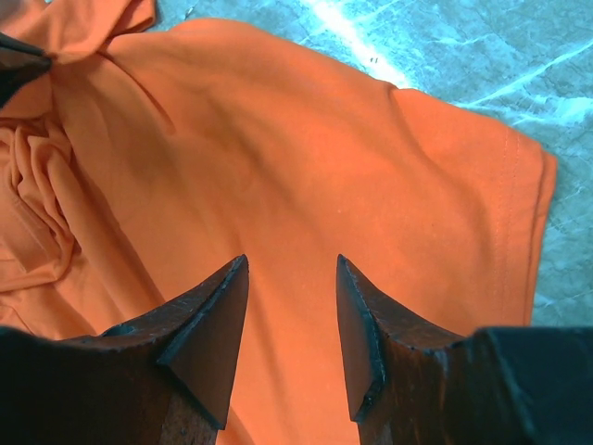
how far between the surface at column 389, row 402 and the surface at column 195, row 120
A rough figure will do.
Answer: Best guess: 0.26 m.
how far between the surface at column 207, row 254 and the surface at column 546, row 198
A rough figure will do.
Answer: Best guess: 0.23 m.
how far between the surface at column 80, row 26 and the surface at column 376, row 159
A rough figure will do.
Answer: Best guess: 0.25 m.
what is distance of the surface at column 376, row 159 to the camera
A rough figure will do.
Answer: It's roughly 0.23 m from the lens.
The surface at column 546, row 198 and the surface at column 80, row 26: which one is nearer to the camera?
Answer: The surface at column 546, row 198, I think.
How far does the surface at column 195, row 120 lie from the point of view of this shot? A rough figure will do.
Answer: I'd estimate 0.27 m.
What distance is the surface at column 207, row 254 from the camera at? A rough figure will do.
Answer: Looks like 0.28 m.
